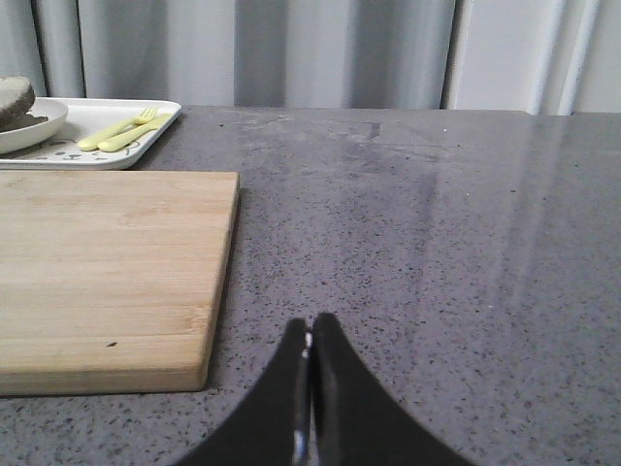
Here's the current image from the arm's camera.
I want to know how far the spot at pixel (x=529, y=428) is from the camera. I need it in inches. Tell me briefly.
In camera coordinates, the spot at pixel (x=529, y=428) has a depth of 8.0 inches.
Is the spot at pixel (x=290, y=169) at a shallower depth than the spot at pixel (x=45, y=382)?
no
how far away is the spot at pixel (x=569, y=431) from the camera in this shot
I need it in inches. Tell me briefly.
The z-distance from the camera to the spot at pixel (x=569, y=431) is 7.9 inches.
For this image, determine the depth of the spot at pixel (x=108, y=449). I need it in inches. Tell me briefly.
The spot at pixel (x=108, y=449) has a depth from the camera of 7.4 inches.
